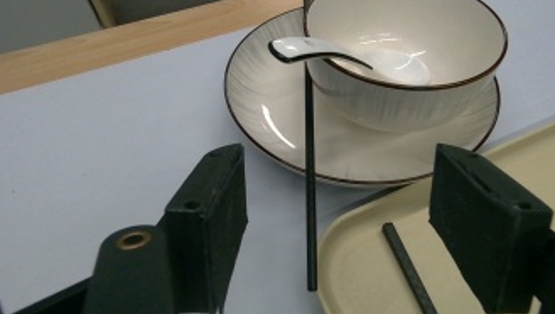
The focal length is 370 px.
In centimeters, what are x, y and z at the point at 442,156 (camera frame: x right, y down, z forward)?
(4.2, 0.0, 9.1)

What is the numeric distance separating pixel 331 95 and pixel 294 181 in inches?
2.31

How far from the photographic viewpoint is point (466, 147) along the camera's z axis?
20.4 centimetres

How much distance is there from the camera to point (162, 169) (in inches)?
9.50

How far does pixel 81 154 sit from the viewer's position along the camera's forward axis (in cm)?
25.3

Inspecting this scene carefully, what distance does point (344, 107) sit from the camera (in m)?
0.20

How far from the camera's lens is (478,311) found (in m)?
0.17

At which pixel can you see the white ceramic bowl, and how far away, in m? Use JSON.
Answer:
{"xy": [409, 49], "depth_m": 0.249}

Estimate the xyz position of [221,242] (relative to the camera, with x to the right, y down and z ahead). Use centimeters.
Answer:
(-1.2, 1.8, 7.9)

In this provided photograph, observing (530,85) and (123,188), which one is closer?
(123,188)

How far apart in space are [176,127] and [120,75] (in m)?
0.08

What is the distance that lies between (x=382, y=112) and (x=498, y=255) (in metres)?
0.13

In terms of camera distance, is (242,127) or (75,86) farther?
(75,86)

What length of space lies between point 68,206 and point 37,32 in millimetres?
1188

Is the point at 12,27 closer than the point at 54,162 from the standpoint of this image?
No

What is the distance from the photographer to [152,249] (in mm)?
67

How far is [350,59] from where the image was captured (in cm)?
19.3

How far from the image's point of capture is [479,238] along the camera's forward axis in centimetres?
7.6
